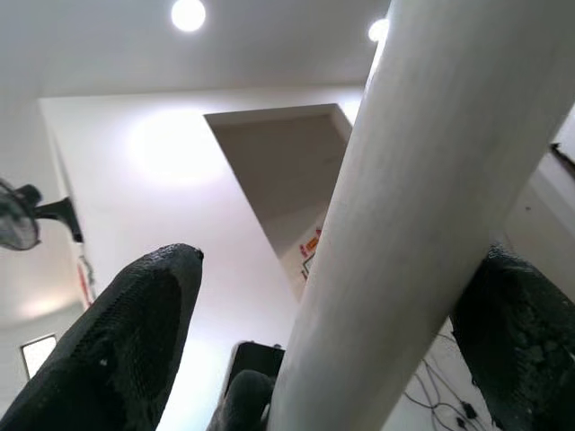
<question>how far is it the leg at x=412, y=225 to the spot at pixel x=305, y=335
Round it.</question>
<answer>4 cm</answer>
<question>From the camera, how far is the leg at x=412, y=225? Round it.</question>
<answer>6 cm</answer>
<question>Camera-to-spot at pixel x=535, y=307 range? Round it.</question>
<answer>6 cm</answer>
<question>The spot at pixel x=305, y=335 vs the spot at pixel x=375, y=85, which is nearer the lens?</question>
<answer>the spot at pixel x=375, y=85</answer>
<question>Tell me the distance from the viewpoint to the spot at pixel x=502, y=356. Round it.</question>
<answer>7 cm</answer>
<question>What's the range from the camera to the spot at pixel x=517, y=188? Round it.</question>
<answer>6 cm</answer>
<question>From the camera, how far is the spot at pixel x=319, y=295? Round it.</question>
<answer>8 cm</answer>
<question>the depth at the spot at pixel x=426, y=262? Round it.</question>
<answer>6 cm</answer>
